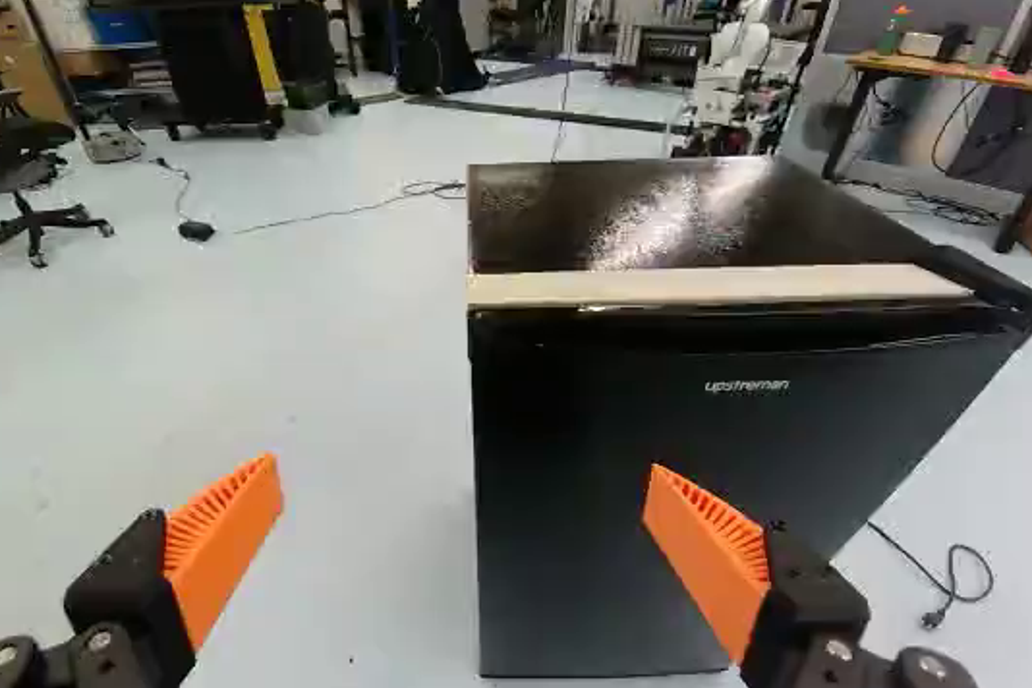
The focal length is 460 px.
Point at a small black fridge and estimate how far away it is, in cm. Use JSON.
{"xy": [723, 321], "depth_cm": 36.5}
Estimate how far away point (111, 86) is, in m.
4.551
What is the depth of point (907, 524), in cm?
106.6
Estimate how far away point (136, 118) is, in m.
4.372
